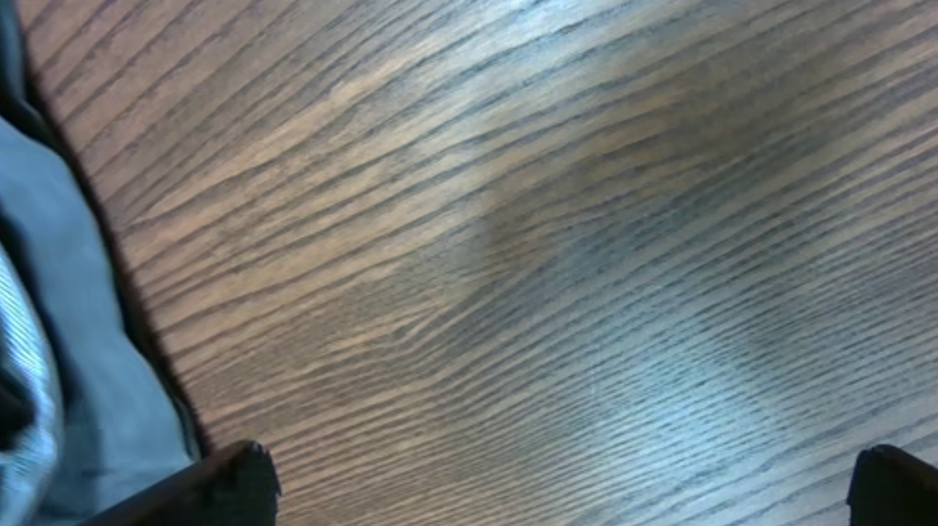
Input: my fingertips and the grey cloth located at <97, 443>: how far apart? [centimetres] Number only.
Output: 23.1
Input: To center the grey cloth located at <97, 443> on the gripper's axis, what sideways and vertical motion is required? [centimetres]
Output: left: 18.0; down: 9.4
